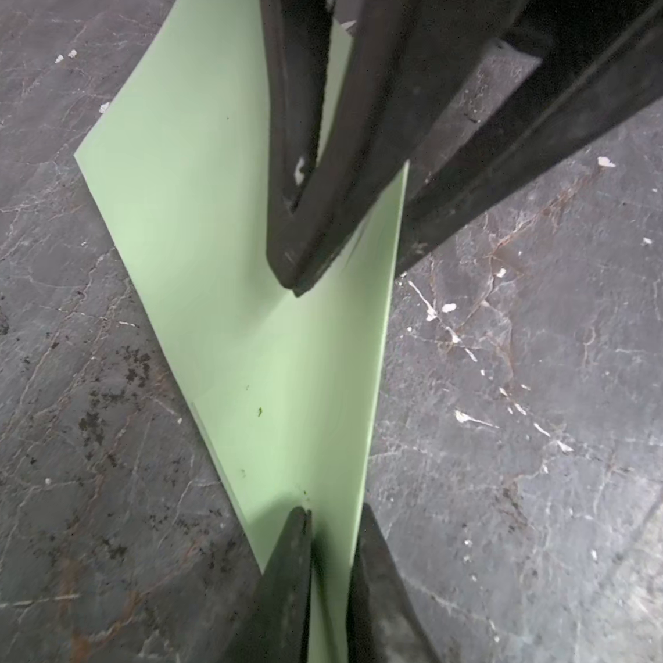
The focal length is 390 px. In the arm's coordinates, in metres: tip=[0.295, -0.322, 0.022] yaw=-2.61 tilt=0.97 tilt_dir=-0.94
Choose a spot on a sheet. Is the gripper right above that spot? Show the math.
Sheet: at (254, 343)
Going straight down, the gripper lands at: (327, 535)
Error right in the image ≈ -0.023 m
Error up in the image ≈ 0.052 m
Image right, in the arm's axes = (cos(yaw), sin(yaw)) = (cos(-2.61), sin(-2.61)) = (-0.862, -0.507)
Image up, in the arm's axes = (-sin(yaw), cos(yaw)) = (0.507, -0.862)
Move = error right * image right + error up * image up = -0.023 * (-0.862, -0.507) + 0.052 * (0.507, -0.862) = (0.046, -0.033) m
Goal = tip + move = (0.295, -0.322) + (0.046, -0.033) = (0.341, -0.355) m
Length of the move = sqrt(0.046^2 + (-0.033)^2) = 0.057 m
Lined up (within 0.02 m)? 0.057 >= 0.02, so no
